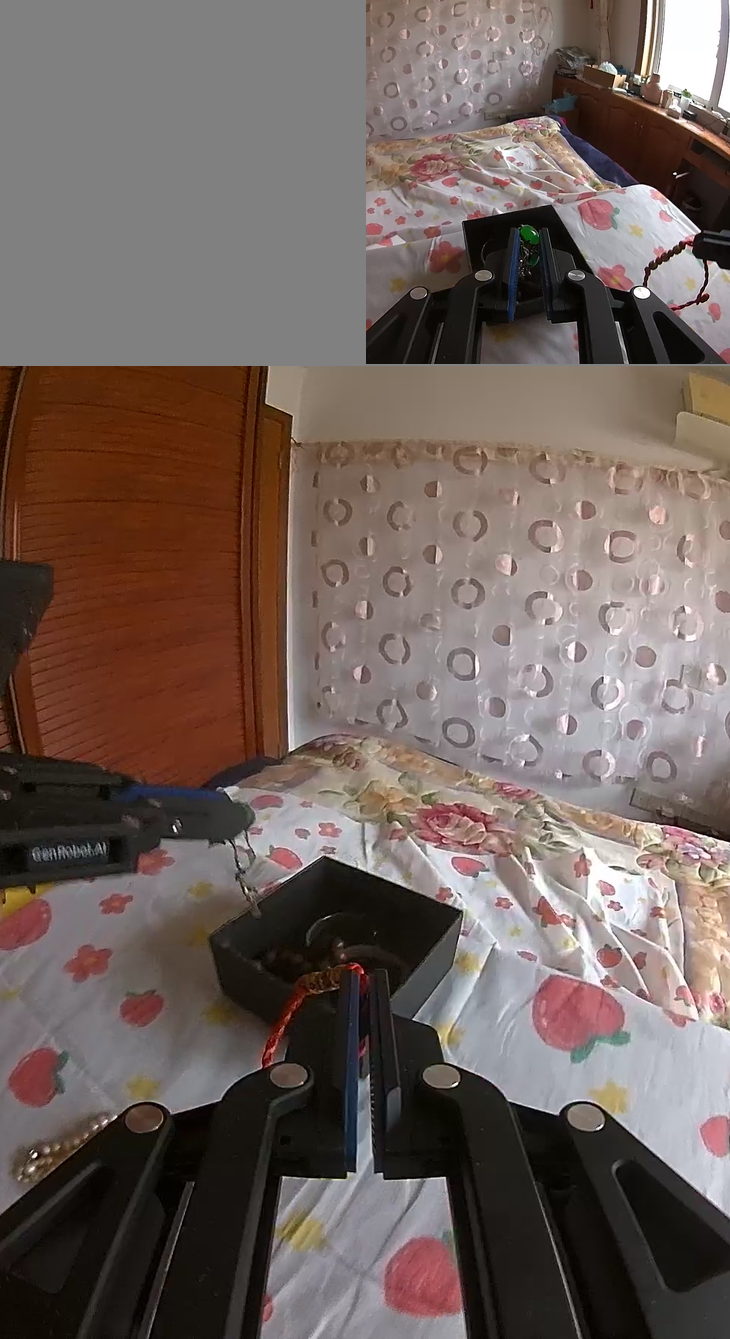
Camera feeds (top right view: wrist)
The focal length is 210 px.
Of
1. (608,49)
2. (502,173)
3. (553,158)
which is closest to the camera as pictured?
(502,173)

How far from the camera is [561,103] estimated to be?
69.76 inches

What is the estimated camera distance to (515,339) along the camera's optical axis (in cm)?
18.9

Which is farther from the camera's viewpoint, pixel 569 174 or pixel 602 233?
pixel 569 174

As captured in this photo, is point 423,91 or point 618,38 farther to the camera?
point 618,38

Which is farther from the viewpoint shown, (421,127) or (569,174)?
(421,127)

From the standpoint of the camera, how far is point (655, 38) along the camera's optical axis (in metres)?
1.440

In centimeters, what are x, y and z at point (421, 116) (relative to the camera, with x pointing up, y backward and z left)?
(59.3, -157.0, 111.7)

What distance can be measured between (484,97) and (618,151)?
4.250ft

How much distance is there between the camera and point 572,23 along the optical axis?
5.806 feet

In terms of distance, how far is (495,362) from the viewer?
162 mm

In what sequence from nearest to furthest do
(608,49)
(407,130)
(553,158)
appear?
(553,158), (407,130), (608,49)

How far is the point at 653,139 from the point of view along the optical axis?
4.346 ft

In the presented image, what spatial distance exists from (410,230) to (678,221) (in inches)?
26.99

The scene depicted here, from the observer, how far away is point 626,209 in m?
0.392

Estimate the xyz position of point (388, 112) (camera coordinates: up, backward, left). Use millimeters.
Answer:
(608, -1373, 1357)

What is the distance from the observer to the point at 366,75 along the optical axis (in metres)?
1.074

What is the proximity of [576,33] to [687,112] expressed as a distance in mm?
1421

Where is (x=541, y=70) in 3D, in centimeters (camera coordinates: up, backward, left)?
(112.1, -191.3, 4.9)

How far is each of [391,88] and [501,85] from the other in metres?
1.028

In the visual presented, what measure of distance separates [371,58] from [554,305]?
1.989 metres

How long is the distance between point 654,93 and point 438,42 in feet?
5.907

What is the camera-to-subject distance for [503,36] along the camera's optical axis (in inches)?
60.52
